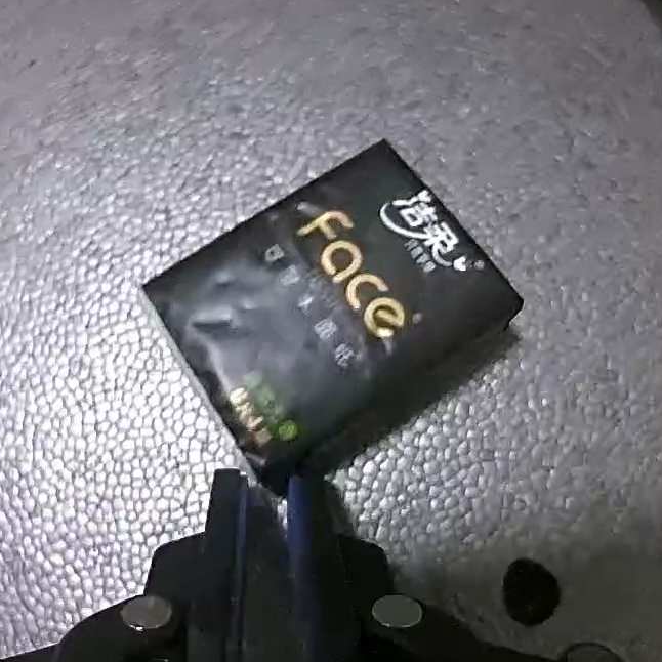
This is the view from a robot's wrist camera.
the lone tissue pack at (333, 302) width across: 2.5 inches
